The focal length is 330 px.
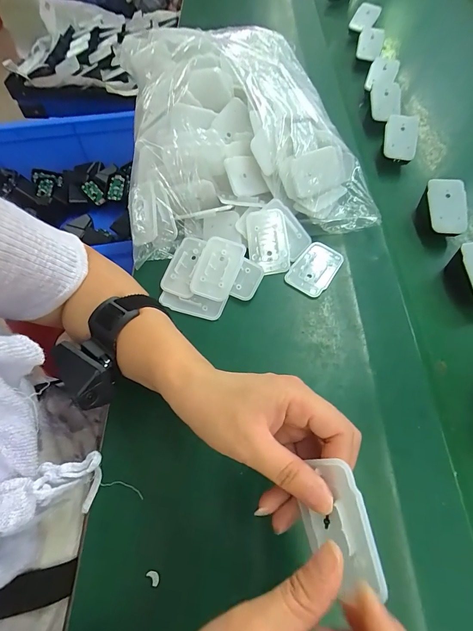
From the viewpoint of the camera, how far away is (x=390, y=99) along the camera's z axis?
46.2cm

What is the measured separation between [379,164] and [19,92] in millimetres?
861

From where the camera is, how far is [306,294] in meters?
0.355

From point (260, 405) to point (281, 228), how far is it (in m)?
0.228

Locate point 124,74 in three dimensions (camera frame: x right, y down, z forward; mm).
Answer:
(-279, -600, 815)

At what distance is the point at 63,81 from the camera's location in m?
0.783

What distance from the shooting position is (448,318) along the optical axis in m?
0.346

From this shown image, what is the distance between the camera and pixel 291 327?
0.338m

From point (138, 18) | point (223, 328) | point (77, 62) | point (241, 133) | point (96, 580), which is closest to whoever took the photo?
point (96, 580)

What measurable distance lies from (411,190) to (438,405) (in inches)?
11.03

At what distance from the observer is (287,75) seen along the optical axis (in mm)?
377

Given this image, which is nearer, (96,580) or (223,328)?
(96,580)

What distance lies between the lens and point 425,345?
1.060ft

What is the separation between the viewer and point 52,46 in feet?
2.891

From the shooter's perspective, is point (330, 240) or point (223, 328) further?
point (330, 240)

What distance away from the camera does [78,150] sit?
720 millimetres

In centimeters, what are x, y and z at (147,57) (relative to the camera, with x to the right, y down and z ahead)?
(-11.4, -33.0, 41.8)

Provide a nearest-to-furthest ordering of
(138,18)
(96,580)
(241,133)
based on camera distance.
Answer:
(96,580)
(241,133)
(138,18)

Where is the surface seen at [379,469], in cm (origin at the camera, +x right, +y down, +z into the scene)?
(11.4, 12.2, 26.0)

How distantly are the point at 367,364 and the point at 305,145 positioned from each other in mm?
247

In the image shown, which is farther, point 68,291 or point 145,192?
point 145,192

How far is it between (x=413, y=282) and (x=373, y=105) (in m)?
0.292

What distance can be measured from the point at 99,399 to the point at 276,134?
0.314 m
